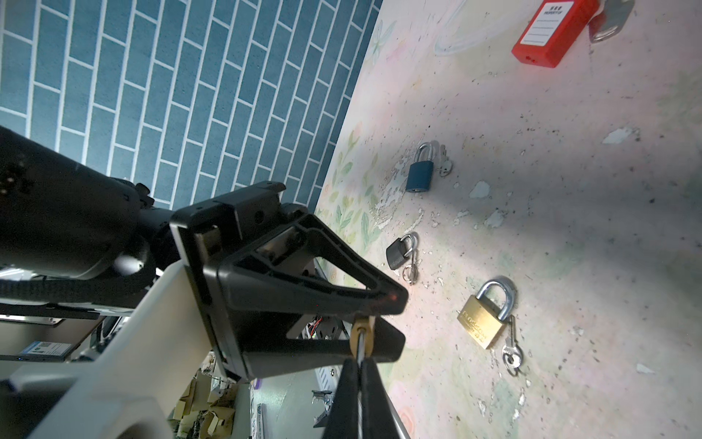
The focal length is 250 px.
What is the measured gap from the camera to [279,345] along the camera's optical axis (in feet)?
0.41

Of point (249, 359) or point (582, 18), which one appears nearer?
point (249, 359)

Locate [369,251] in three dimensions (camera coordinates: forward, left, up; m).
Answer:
(0.408, -0.021, -0.034)

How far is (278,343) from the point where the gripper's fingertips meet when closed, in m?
0.05

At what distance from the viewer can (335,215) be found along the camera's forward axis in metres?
0.56

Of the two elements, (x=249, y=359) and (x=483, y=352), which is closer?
(x=249, y=359)

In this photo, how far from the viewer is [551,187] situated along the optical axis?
0.647ft

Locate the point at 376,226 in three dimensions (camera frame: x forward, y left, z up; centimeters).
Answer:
(40.5, -3.2, 0.5)

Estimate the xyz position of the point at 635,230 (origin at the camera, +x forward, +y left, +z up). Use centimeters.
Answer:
(15.2, -17.1, 0.0)

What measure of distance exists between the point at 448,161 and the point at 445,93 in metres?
0.10

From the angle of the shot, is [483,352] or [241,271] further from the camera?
[483,352]

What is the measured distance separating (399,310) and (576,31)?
0.26m

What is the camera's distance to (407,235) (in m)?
0.32

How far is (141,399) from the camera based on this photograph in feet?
0.26

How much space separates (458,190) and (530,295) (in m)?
0.12

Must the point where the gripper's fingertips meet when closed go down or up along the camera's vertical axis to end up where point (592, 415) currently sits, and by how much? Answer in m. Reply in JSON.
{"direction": "down", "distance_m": 0.056}

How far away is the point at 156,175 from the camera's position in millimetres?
586

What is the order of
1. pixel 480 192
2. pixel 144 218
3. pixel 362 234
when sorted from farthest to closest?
pixel 362 234 > pixel 480 192 > pixel 144 218

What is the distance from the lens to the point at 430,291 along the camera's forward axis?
0.913ft

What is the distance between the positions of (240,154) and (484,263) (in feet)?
2.05

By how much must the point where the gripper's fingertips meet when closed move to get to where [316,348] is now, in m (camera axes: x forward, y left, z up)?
(0.027, 0.019, -0.004)

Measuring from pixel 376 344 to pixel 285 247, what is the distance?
0.07 metres

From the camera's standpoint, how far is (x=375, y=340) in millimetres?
119

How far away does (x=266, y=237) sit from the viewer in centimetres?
12.6

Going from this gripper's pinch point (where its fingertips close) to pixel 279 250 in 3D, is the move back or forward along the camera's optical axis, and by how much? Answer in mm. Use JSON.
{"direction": "forward", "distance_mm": 35}

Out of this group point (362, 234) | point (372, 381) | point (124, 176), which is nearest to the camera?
point (372, 381)
